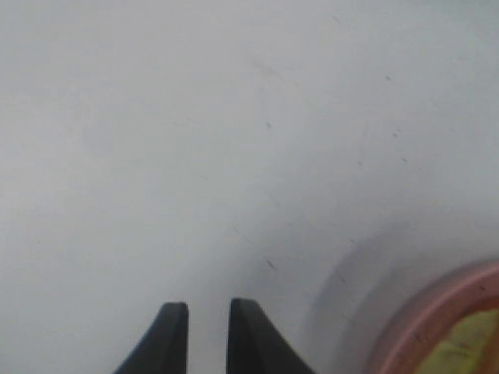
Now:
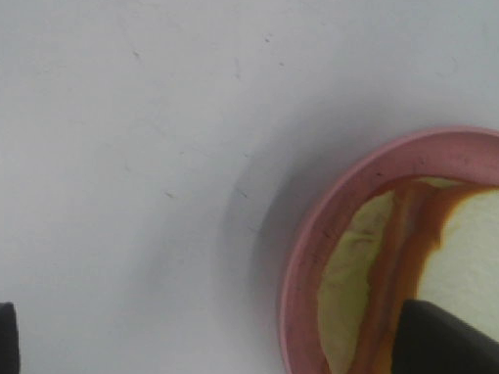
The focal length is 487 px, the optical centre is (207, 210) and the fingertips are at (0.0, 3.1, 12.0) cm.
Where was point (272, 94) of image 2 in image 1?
[390, 187]
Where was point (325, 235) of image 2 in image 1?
[417, 339]
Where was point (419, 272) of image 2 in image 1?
out of view
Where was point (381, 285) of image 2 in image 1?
out of view
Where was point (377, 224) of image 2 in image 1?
[476, 340]
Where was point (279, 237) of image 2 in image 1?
[369, 330]
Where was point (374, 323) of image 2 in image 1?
out of view
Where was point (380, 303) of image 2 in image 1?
out of view
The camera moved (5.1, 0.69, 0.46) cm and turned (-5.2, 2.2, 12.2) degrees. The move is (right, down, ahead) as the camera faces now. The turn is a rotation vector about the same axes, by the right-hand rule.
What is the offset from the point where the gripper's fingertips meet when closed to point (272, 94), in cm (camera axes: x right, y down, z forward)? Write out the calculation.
Same point in image 1: (390, 187)
Lens distortion: small
With the camera's turn undone = (390, 187) rotated by (5.2, -2.2, -12.2) degrees = (357, 107)
Disparity in x = 357 − 272 = 85 px
Pixels from centre = 357 − 207 = 150 px
Depth = (focal length × move right − pixels from centre × move ahead) / disparity = (487 × 5.1 − 150 × 0.46) / 85 = (2483.7 − 69) / 85 = 2414.7 / 85 = 28.4 cm
Right of the camera = (x − centre x) × depth / focal length = (272 − 207) × 28.4 / 487 = 3.8 cm
Down from the camera = (y − centre y) × depth / focal length = (94 − 210) × 28.4 / 487 = -6.8 cm
Offset = (right, down, depth) − fingertips = (3.8, -6.8, 28.4) − (0.0, 3.1, 12.0) = (3.8, -9.9, 16.4) cm
Between the fingers? no
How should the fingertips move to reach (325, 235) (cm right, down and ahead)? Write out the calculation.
Same point in image 1: (417, 339)
Lens distortion: small
With the camera's turn undone = (417, 339) rotated by (5.2, -2.2, -12.2) degrees = (409, 248)
Disparity in x = 409 − 325 = 84 px
Pixels from centre = 409 − 207 = 202 px
Depth = (focal length × move right − pixels from centre × move ahead) / disparity = (487 × 5.1 − 202 × 0.46) / 84 = (2483.7 − 92.92) / 84 = 2390.78 / 84 = 28.5 cm
Right of the camera = (x − centre x) × depth / focal length = (325 − 207) × 28.5 / 487 = 6.9 cm
Down from the camera = (y − centre y) × depth / focal length = (235 − 210) × 28.5 / 487 = 1.5 cm
Offset = (right, down, depth) − fingertips = (6.9, 1.5, 28.5) − (0.0, 3.1, 12.0) = (6.9, -1.6, 16.5) cm
Between the fingers? no
